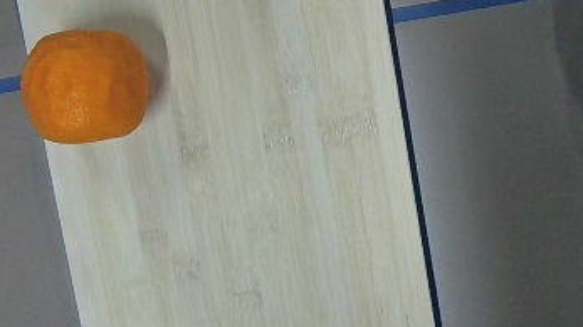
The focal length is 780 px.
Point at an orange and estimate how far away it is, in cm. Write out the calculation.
Pixel: (84, 89)
Edge pixels: (21, 87), (148, 87)
Span in pixels = 148 - 21 = 127 px
Real span ≈ 7.2 cm
Depth = focal length · real span / span in pixels = 780 · 7.2 / 127 = 44.2 cm
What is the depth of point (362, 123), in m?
0.518
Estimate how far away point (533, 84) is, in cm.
52.1
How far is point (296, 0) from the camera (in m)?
0.512
